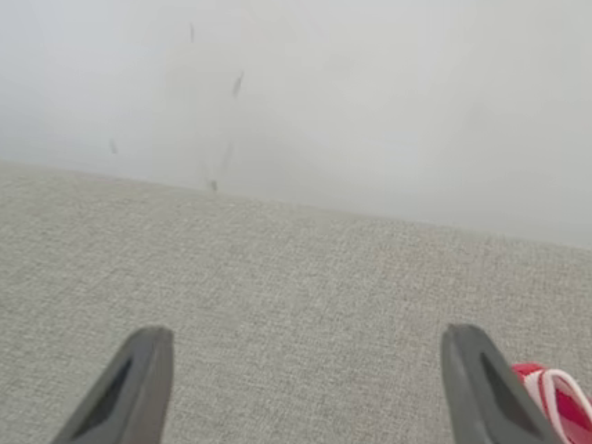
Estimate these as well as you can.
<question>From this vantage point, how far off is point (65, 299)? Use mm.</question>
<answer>276 mm</answer>
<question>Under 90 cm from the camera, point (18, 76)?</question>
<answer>yes</answer>
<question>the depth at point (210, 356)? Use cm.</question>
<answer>24.7 cm</answer>
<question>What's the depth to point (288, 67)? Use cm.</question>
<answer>48.3 cm</answer>
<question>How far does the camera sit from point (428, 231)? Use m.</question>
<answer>0.334 m</answer>
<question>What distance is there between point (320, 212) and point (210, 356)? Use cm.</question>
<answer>12.5 cm</answer>
